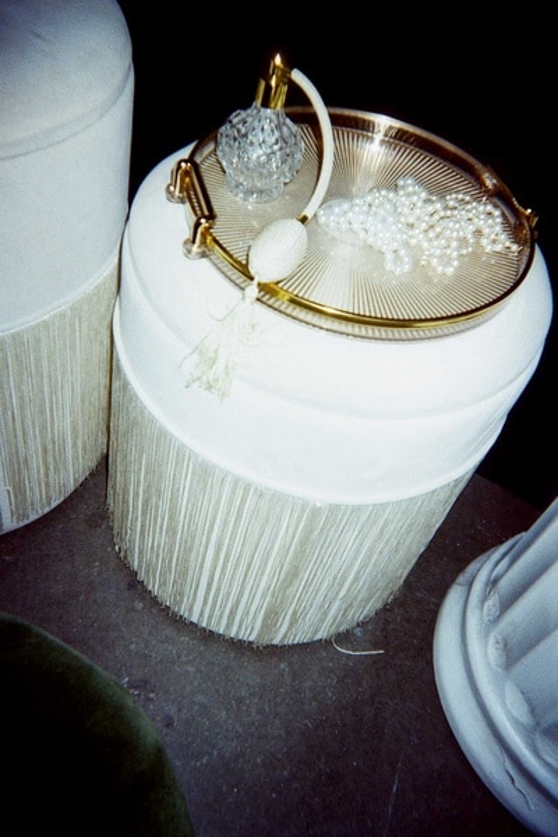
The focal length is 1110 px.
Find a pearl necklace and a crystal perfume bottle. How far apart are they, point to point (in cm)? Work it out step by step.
Pearl necklace: pixel (417, 225), depth ~ 86.4 cm
Crystal perfume bottle: pixel (261, 141), depth ~ 81.7 cm
Offset in the image plane ~ 13.2 cm
Depth offset = 86.4 - 81.7 = 4.7 cm
Total distance = sqrt(offset in the image plane**2 + depth offset**2) = sqrt(13.2**2 + 4.7**2) = 14.0 cm
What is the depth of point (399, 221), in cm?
85.5
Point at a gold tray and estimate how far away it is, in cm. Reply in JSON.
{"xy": [353, 264], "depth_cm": 82.9}
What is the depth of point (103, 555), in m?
1.073
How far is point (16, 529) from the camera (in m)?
1.066
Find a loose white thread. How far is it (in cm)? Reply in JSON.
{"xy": [356, 652], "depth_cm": 106.0}
